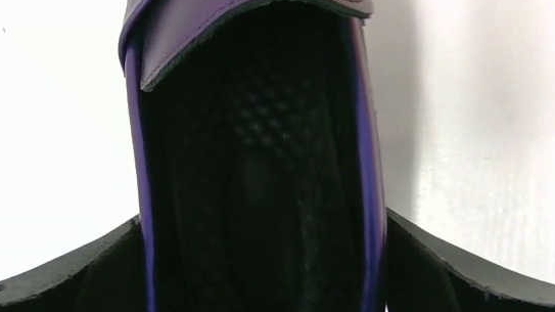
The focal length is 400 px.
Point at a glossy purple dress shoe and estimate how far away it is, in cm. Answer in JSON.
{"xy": [243, 59], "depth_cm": 15.4}
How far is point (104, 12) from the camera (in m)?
0.20
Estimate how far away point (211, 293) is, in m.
0.14
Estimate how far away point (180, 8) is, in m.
0.11
